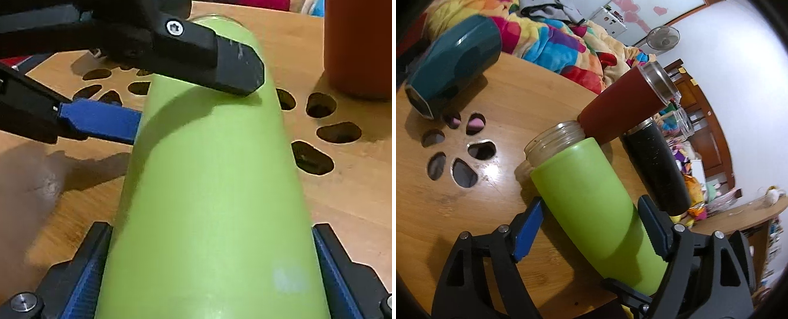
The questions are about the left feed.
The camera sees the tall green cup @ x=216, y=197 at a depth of 9 cm.
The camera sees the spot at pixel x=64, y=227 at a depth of 18 cm.
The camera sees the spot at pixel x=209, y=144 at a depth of 11 cm.
